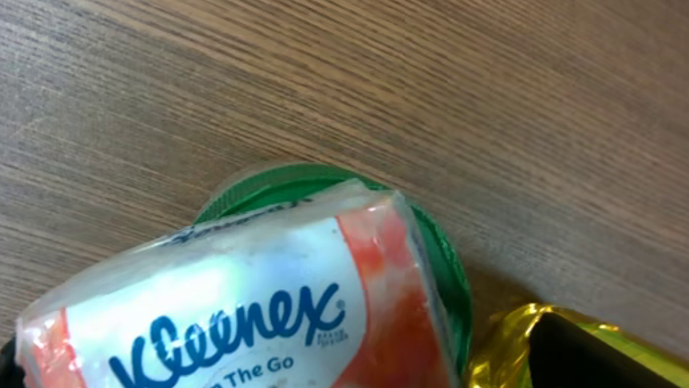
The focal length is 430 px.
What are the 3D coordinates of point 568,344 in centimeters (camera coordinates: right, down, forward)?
(4.2, 2.8, 8.2)

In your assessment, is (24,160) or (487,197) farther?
(487,197)

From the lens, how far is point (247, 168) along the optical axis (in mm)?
164

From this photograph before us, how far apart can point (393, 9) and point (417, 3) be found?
0.42 inches

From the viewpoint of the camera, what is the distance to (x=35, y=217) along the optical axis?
147mm

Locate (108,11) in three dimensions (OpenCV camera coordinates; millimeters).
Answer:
(-84, -65, 147)

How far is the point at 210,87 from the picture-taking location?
157 mm

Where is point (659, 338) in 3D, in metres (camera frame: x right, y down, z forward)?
(0.154, 0.071, 0.219)

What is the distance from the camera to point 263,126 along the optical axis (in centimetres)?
16.3

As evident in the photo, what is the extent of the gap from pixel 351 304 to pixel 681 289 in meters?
0.23

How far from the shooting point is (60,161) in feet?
0.48

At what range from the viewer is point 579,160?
0.20 meters

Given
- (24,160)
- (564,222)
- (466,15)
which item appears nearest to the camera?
(24,160)

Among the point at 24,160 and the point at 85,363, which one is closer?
the point at 85,363

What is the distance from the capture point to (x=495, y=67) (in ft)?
0.61

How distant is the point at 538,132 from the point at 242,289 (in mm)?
173

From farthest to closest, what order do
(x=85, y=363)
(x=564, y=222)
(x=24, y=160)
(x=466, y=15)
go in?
(x=564, y=222) > (x=466, y=15) > (x=24, y=160) > (x=85, y=363)

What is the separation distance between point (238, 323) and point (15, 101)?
142 mm

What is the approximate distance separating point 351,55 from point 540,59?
8.5 centimetres

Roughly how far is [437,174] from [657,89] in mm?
116

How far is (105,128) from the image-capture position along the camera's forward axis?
150 millimetres

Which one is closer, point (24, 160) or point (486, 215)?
point (24, 160)

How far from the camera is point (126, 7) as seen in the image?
0.15m
